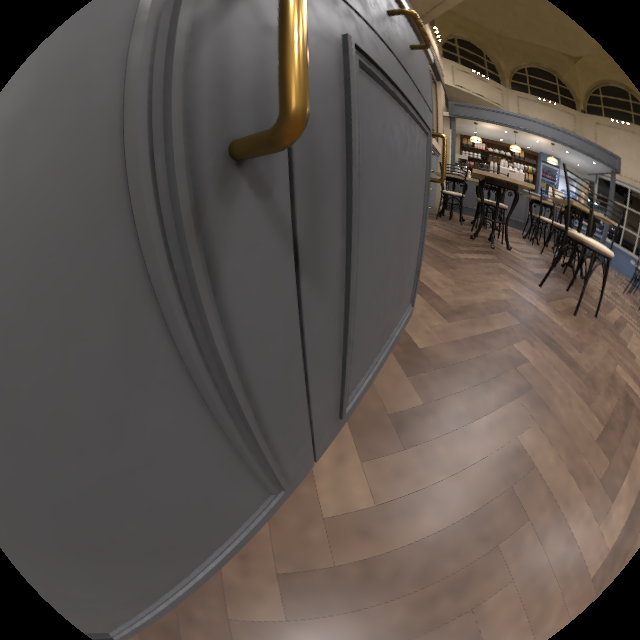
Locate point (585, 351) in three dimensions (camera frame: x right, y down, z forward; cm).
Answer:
(125.6, 14.9, 59.7)

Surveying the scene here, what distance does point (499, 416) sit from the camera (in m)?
0.469

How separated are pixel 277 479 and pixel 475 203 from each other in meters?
5.837

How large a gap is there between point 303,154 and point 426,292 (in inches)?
41.85

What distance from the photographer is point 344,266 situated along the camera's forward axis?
0.715ft

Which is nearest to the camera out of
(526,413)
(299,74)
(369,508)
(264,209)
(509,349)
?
(299,74)

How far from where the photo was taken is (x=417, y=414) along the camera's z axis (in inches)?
20.42

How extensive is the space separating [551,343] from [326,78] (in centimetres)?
119.0

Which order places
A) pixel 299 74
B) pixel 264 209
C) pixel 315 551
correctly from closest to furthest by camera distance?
pixel 299 74
pixel 264 209
pixel 315 551

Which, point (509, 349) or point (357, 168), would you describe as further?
point (509, 349)

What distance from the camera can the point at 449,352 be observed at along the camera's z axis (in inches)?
27.48

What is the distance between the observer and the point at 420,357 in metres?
0.689

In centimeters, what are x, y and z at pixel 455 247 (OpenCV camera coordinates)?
(118.5, -63.4, 177.1)

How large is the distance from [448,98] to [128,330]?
25.450ft

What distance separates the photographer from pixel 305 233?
0.507 feet

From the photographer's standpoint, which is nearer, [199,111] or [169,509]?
[199,111]

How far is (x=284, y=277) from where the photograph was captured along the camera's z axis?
15.1cm

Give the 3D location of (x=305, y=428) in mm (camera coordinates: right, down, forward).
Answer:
(-17, 127, 257)

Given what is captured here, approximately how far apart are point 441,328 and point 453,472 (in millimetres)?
551

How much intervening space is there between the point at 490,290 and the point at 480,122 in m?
5.199

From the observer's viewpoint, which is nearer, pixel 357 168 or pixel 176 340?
pixel 176 340

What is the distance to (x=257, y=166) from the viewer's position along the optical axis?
4.03 inches

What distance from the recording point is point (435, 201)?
4.436 m
